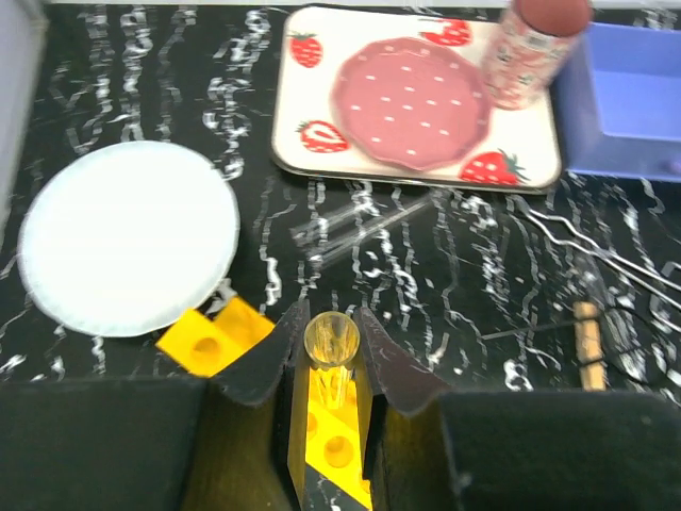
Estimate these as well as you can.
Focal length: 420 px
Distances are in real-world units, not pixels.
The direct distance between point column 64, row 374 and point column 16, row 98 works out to 13.5 inches.
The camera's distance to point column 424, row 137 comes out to 19.5 inches.
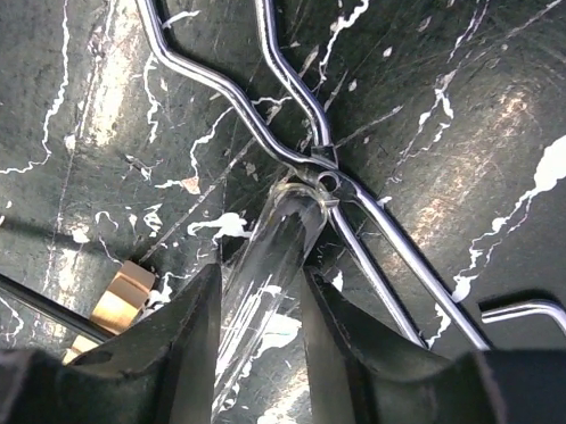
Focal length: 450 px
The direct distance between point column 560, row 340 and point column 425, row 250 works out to 2.4 inches.
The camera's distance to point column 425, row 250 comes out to 5.5 inches.
